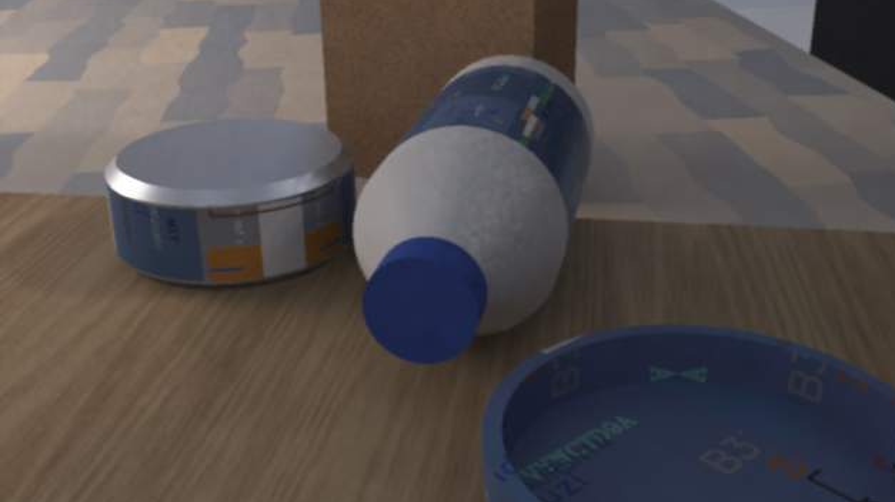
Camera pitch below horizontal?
24°
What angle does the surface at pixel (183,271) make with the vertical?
0°
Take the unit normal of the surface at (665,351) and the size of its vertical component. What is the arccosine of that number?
88°
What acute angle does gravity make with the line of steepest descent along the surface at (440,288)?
0°
